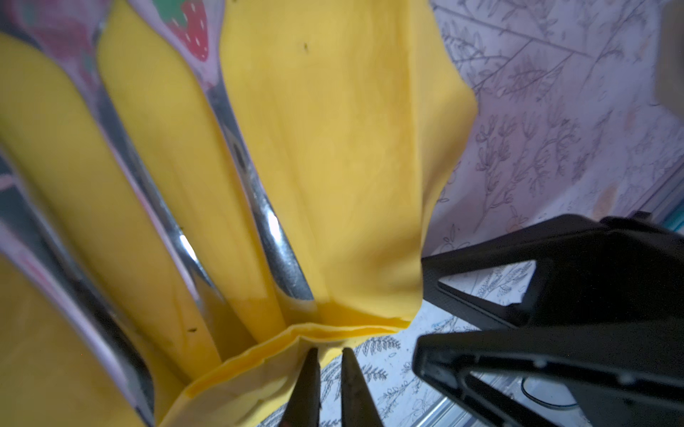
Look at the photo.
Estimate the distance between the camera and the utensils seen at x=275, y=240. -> About 0.078m
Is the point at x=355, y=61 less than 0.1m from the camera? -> Yes
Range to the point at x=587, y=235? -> About 0.097m
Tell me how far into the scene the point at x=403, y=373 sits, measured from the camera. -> About 0.146m
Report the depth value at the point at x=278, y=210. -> About 0.076m
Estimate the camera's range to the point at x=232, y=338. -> About 0.085m
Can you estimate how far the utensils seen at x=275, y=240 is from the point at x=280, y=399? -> About 0.058m
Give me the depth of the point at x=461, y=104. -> About 0.102m
